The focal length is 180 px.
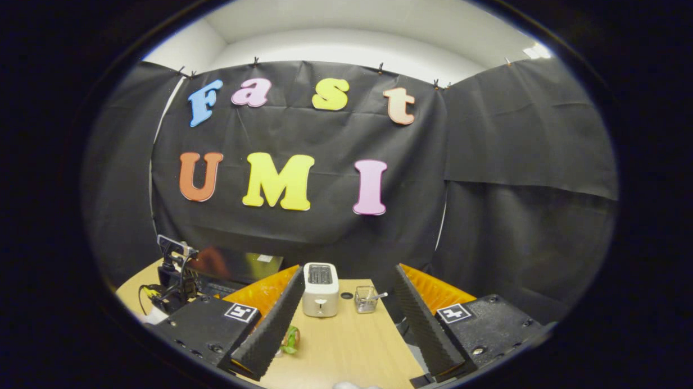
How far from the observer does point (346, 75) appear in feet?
2.834

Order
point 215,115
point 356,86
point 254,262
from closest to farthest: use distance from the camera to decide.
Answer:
point 254,262 → point 215,115 → point 356,86

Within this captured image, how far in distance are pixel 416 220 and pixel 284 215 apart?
2.215ft

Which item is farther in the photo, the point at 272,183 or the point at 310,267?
the point at 272,183

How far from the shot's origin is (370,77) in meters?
0.888

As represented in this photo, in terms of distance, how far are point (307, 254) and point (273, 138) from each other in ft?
2.220

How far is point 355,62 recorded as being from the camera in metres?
0.883

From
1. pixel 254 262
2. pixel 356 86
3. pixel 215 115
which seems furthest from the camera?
pixel 356 86

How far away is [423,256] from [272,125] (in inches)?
45.79

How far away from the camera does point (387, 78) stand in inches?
35.59

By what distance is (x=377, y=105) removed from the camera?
2.906 ft

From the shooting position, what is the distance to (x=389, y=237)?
0.887 m

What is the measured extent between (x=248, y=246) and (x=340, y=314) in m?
0.576

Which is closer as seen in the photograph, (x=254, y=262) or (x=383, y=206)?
(x=254, y=262)

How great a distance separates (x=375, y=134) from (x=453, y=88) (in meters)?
0.665

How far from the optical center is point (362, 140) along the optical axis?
864 mm

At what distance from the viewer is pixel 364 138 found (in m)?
0.865

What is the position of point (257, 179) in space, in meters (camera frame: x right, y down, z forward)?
(-0.430, -0.082, 0.795)

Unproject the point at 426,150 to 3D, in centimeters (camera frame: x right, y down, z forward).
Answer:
(45.0, -28.3, 90.8)

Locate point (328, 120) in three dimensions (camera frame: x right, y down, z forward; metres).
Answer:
(-0.091, -0.433, 0.851)

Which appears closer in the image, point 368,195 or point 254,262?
point 254,262

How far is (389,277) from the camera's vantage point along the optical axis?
2.940ft

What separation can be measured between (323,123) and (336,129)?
75mm
